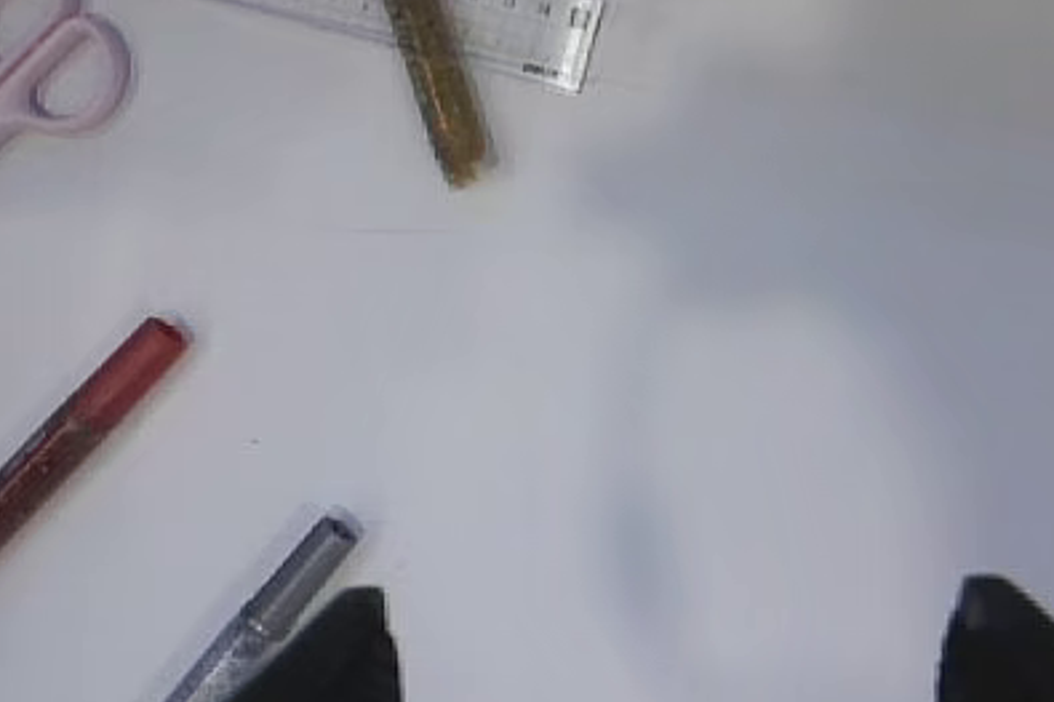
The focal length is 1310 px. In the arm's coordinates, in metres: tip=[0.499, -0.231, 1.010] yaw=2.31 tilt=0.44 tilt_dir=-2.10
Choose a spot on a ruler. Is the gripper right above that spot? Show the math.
Ruler: pixel (527, 14)
Going straight down, the gripper lands at: (764, 437)
Offset right in the image ≈ -0.062 m
Offset up in the image ≈ 0.110 m
Image right, in the arm's axes = (cos(yaw), sin(yaw)) = (cos(2.31), sin(2.31)) = (-0.674, 0.739)
Image up, in the arm's axes = (-sin(yaw), cos(yaw)) = (-0.739, -0.674)
Move = offset right × image right + offset up × image up = -0.062 × (-0.674, 0.739) + 0.110 × (-0.739, -0.674) = (-0.040, -0.120) m
New position = tip + move = (0.499, -0.231) + (-0.040, -0.120) = (0.459, -0.351) m
Length of the move = √((-0.040)² + (-0.120)²) = 0.126 m
Lined up (within 0.02 m)? 0.126 ≥ 0.02, so no
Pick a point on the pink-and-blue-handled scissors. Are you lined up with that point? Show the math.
Pink-and-blue-handled scissors: pixel (1, 102)
Going straight down, the gripper lands at: (764, 437)
Offset right in the image ≈ -0.213 m
Offset up in the image ≈ 0.091 m
Image right, in the arm's axes = (cos(yaw), sin(yaw)) = (cos(2.31), sin(2.31)) = (-0.674, 0.739)
Image up, in the arm's axes = (-sin(yaw), cos(yaw)) = (-0.739, -0.674)
Move = offset right × image right + offset up × image up = -0.213 × (-0.674, 0.739) + 0.091 × (-0.739, -0.674) = (0.076, -0.219) m
New position = tip + move = (0.499, -0.231) + (0.076, -0.219) = (0.575, -0.450) m
Length of the move = √(0.076² + (-0.219)²) = 0.232 m
Lined up (within 0.02 m)? 0.232 ≥ 0.02, so no
